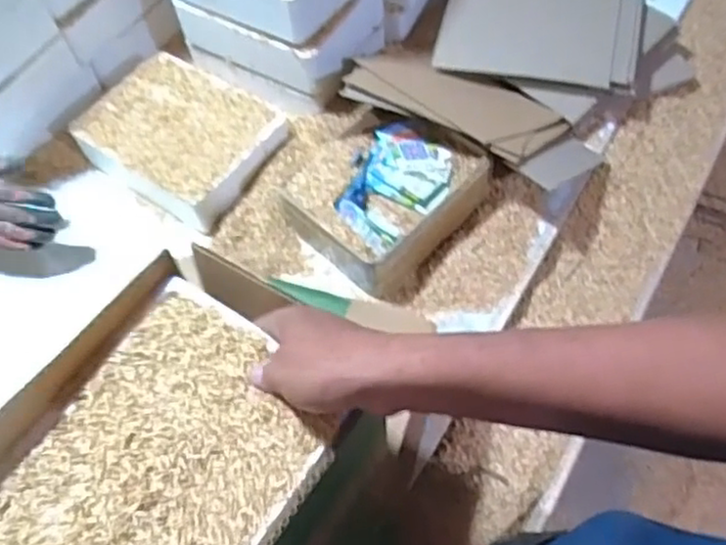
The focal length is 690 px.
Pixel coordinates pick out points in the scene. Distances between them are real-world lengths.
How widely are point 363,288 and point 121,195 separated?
0.376 m

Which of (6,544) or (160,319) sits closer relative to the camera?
(6,544)

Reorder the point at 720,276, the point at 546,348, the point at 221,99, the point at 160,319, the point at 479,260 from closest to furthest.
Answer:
the point at 546,348
the point at 160,319
the point at 479,260
the point at 221,99
the point at 720,276

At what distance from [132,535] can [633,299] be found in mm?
641

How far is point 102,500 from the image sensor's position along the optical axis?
44.5 centimetres

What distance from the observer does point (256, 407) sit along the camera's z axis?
1.511 ft

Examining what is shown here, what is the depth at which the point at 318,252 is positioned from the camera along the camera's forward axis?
877mm

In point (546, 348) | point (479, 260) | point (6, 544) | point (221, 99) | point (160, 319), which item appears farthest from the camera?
point (221, 99)

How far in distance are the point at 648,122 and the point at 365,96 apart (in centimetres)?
41.2

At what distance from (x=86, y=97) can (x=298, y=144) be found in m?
0.342

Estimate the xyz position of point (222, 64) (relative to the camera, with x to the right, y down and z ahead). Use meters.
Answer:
(-0.203, -0.302, 0.988)

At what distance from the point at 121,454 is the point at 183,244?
18.32 inches

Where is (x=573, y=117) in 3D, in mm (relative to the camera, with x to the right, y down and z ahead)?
(280, -205, 901)

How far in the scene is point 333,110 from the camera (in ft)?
3.132

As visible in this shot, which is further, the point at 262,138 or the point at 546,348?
the point at 262,138

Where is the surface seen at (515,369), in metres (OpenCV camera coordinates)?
(0.081, 0.052, 0.367)

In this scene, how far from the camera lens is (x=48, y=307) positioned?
892 millimetres

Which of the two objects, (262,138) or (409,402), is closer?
(409,402)

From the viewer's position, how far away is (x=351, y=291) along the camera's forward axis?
33.32 inches

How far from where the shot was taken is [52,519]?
44.6 cm

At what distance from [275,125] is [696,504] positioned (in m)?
1.127

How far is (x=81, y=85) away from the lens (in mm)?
991

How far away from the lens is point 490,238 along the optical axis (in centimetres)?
84.6
